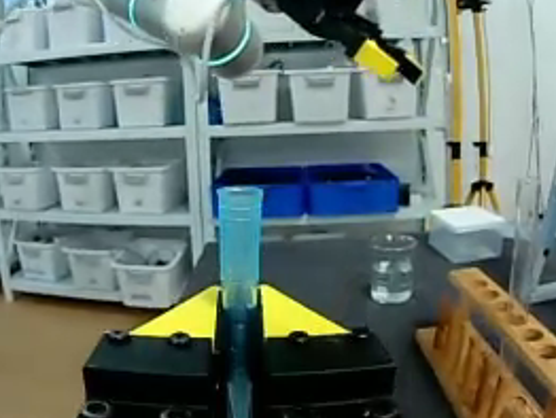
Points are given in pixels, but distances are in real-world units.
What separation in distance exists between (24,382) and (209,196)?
3.878ft

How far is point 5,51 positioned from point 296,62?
1.59 meters

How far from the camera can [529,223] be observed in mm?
315

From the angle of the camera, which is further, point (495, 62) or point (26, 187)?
point (495, 62)

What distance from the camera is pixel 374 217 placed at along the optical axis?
2.00 m

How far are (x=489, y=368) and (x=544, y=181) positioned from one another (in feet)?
9.01

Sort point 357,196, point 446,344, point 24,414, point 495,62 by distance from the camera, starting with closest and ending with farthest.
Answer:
point 446,344, point 24,414, point 357,196, point 495,62

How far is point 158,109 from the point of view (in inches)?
79.43

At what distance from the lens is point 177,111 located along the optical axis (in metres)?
2.13

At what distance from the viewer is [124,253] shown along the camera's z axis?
2137 mm

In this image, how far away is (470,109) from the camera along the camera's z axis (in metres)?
2.43

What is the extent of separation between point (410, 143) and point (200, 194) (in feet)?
4.14

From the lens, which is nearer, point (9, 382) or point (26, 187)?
point (9, 382)

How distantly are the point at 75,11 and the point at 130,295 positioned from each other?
1.42 meters

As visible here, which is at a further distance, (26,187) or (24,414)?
(26,187)

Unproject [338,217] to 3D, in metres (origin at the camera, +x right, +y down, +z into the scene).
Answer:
(0.271, 0.041, 2.005)

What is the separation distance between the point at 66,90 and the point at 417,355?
2.10 metres

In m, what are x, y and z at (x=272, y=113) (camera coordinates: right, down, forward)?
(-0.022, -0.422, 1.953)

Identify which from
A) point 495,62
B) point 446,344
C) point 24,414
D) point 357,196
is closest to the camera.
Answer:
point 446,344

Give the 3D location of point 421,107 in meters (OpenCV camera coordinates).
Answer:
(0.786, -0.529, 2.305)

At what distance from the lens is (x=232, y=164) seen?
2569mm

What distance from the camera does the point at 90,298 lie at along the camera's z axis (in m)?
2.30

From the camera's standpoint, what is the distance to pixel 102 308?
7.222 feet
